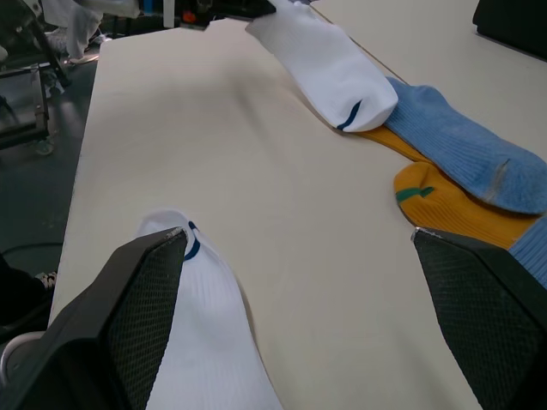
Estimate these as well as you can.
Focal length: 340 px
Are the camera and the spot at pixel (422,221) less than 0.4 m apart?
yes
What is the distance between the camera and the spot at pixel (507,12)? (in m) No need to be exact.
Measured from the camera, the spot at pixel (507,12) is 0.43 m away.
Which of the two, the spot at pixel (341,299) or the spot at pixel (322,111), is further from the camera?
Checking the spot at pixel (341,299) against the spot at pixel (322,111), the farther from the camera turns out to be the spot at pixel (322,111).
Farther one, the spot at pixel (183,244) or the spot at pixel (249,150)?
Given the spot at pixel (183,244) and the spot at pixel (249,150), the farther one from the lens is the spot at pixel (249,150).
At what distance from the camera does the spot at pixel (94,169) appear? (in m) No need to be exact.
From the look of it, the spot at pixel (94,169) is 0.34 m from the camera.
